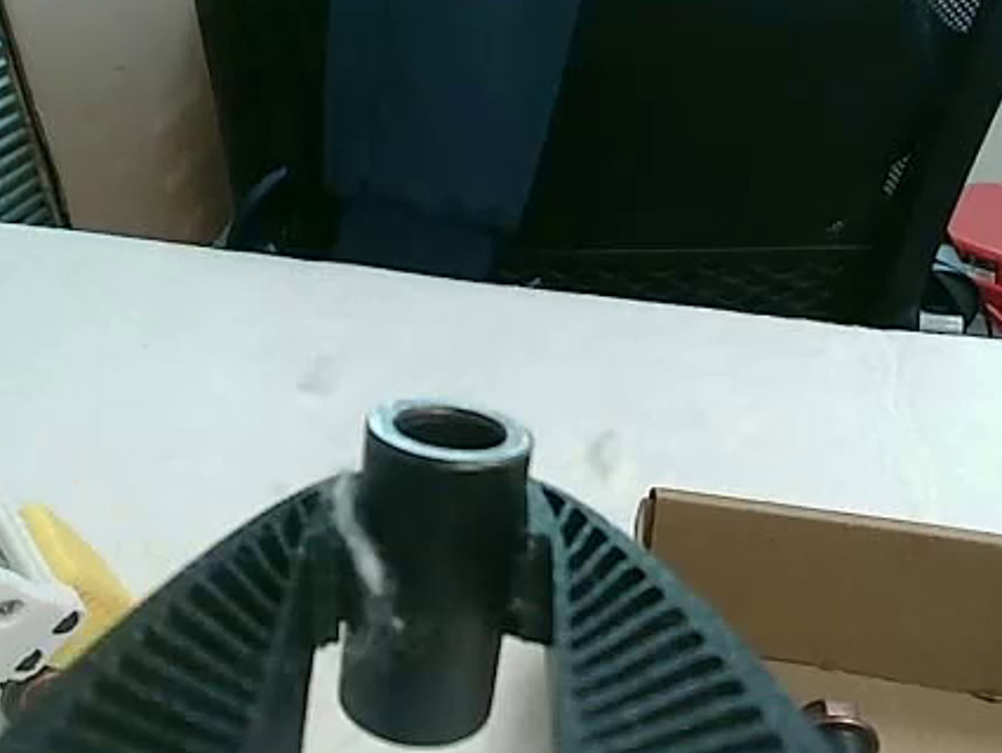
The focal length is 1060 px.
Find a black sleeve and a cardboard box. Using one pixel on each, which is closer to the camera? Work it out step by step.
Black sleeve: at (438, 584), depth ≈ 12.4 cm
Cardboard box: at (920, 594), depth ≈ 28.0 cm
Depths: 12.4 < 28.0
Answer: black sleeve
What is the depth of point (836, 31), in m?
0.605
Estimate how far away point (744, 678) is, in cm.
9.6
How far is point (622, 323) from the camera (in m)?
0.476
